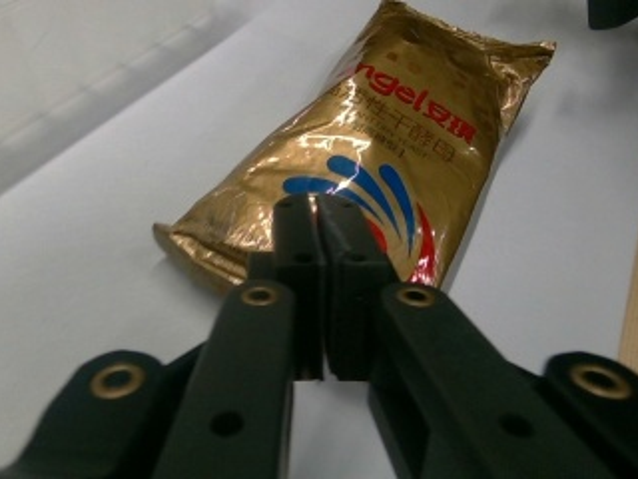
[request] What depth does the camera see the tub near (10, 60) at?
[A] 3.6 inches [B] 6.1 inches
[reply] B
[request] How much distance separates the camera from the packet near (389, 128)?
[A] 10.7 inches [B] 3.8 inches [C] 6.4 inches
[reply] C
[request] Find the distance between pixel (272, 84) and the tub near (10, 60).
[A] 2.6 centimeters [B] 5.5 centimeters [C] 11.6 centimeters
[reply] C
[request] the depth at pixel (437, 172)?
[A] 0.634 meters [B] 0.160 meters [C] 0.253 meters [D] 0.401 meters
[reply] B
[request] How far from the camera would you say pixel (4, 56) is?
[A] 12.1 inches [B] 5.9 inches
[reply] B
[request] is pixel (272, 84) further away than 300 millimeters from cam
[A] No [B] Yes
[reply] A
